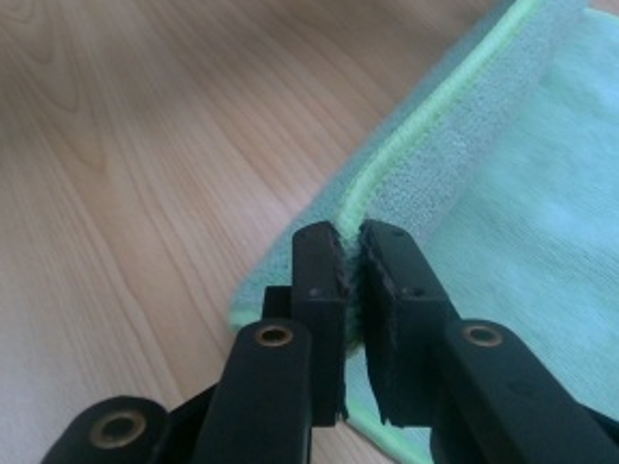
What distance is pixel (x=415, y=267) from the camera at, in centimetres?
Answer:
Approximately 8.4 cm.
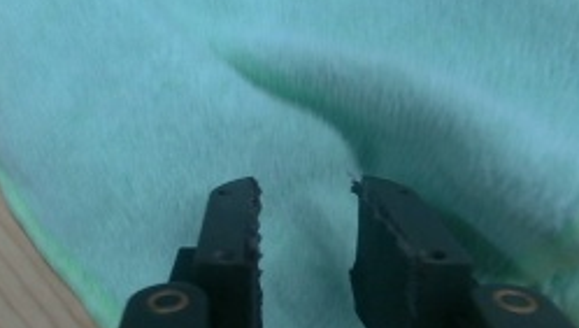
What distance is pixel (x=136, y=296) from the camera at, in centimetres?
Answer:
Approximately 6.8 cm.
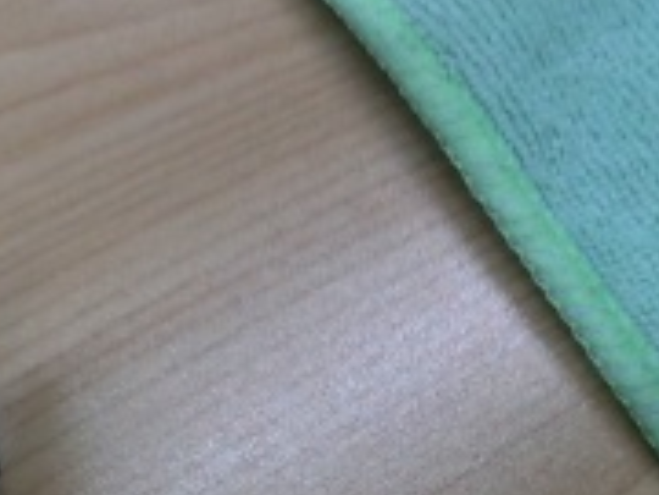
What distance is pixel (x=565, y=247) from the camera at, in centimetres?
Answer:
Approximately 10.8 cm.
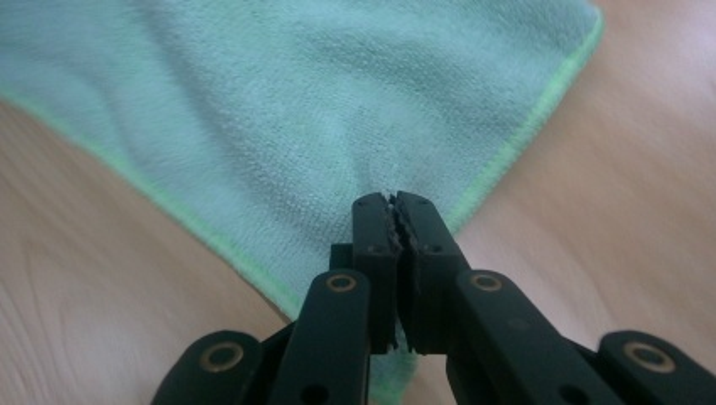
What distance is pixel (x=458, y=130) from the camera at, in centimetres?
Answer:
Approximately 13.4 cm.
